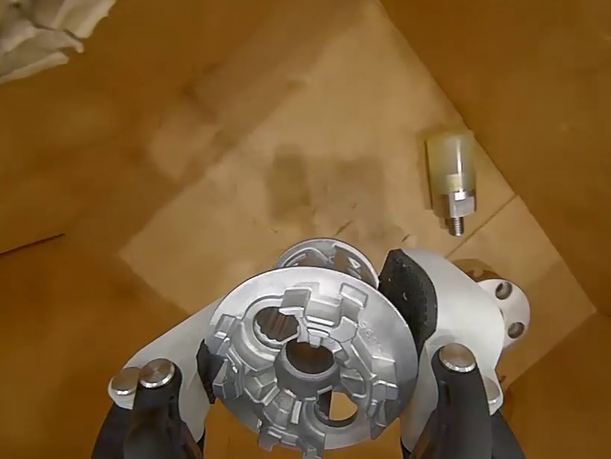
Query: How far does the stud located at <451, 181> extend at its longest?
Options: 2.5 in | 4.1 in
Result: 2.5 in
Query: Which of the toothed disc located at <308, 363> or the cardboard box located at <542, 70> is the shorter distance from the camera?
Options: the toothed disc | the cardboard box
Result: the toothed disc
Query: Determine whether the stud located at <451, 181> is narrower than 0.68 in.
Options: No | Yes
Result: No
